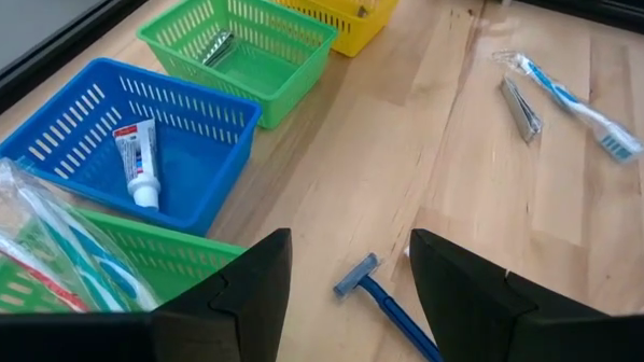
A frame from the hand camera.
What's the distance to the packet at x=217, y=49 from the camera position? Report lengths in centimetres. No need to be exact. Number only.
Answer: 37
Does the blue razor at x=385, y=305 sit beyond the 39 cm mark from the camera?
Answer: no
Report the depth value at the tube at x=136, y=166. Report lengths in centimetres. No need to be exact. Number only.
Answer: 28
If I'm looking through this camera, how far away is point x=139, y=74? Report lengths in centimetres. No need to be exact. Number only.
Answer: 28
